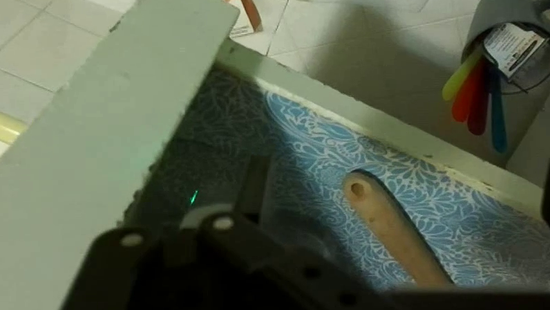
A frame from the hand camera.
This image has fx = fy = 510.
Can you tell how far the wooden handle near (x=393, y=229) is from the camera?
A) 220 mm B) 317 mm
B
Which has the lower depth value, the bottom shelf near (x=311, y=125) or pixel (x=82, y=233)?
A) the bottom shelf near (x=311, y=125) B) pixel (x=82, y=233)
B
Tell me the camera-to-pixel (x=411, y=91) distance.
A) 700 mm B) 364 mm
A
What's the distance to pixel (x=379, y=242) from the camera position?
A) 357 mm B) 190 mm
A
